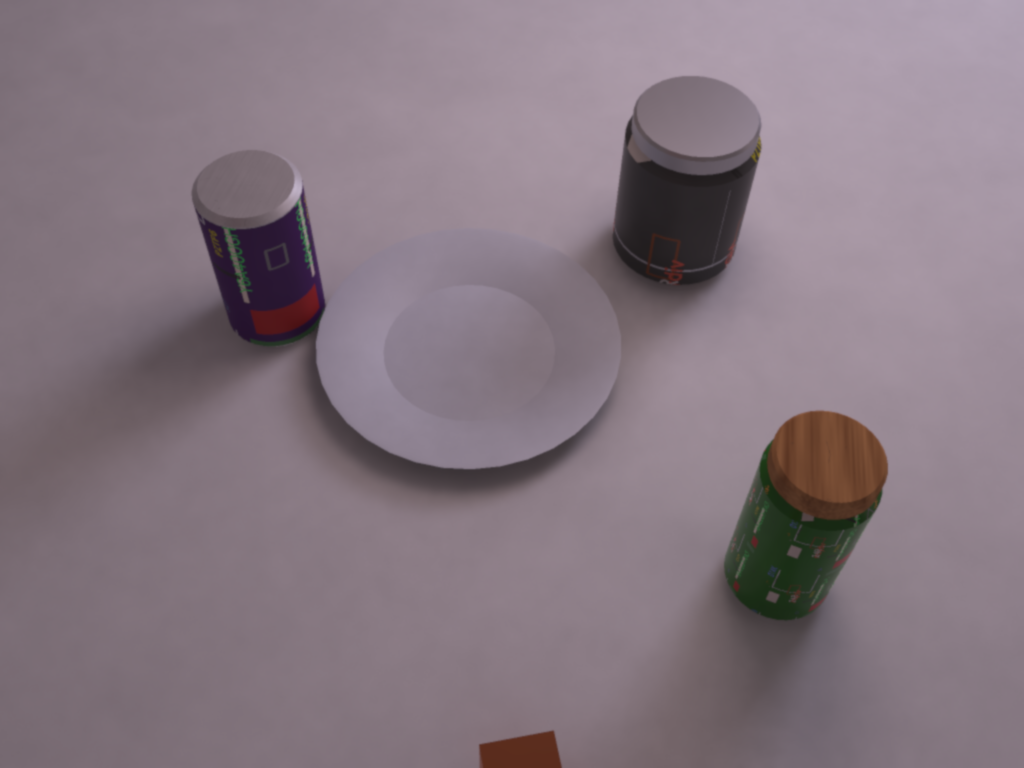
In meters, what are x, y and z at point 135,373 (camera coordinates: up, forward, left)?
(0.007, 0.730, 0.249)

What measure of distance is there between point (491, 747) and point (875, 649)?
0.230 m

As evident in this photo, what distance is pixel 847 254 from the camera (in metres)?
0.801

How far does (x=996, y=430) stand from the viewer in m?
0.713

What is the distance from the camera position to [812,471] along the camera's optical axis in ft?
1.765

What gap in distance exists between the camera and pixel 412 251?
2.551ft

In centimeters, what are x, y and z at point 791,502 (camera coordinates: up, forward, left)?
(-5.8, 54.0, -13.7)

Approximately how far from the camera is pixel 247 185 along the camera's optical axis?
0.661 meters

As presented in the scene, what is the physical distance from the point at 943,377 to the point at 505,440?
0.299m

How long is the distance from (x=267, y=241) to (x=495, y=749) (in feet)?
1.050

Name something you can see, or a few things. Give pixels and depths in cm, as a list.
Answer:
- jar (804, 513): 54.2 cm
- plate (468, 348): 74.1 cm

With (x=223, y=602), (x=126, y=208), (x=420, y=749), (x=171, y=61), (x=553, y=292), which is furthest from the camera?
(x=171, y=61)

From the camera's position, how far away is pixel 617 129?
2.875 ft

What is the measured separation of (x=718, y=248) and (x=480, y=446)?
0.218 meters

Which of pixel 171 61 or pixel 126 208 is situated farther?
pixel 171 61

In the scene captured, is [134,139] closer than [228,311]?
No

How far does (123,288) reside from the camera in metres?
0.772

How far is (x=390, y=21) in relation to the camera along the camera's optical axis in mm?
953
